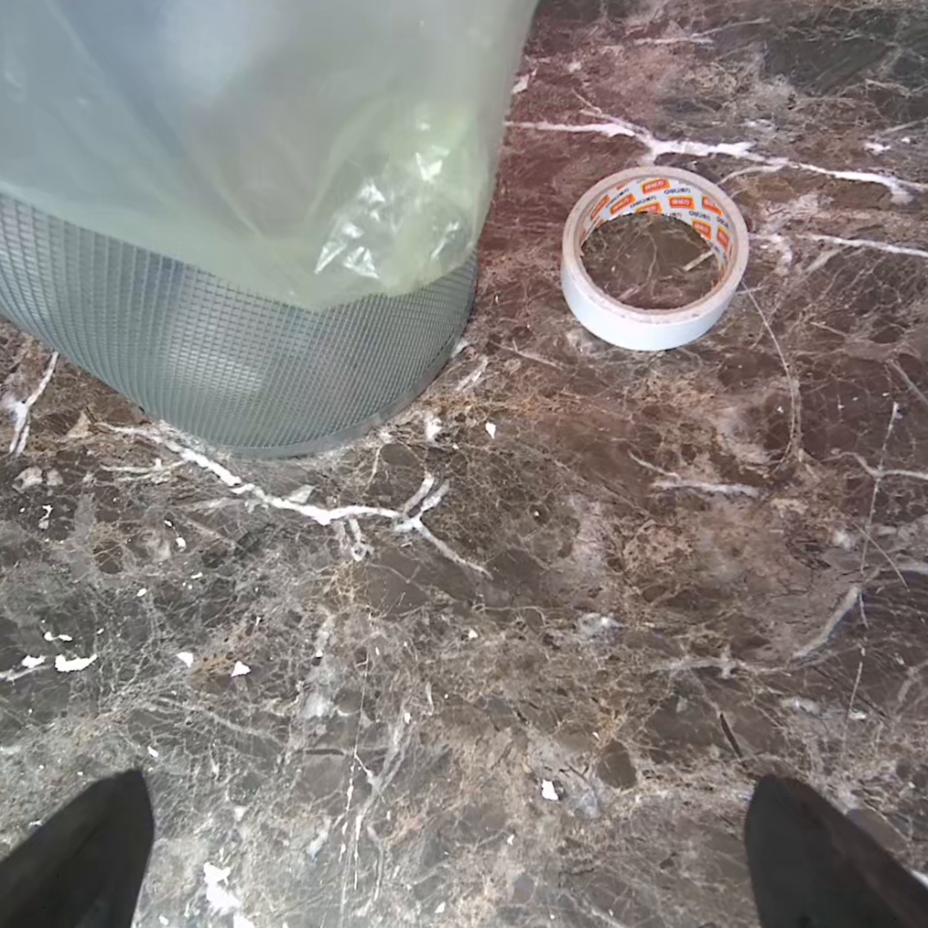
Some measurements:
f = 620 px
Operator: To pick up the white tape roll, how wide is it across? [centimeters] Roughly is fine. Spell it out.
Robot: nine centimetres
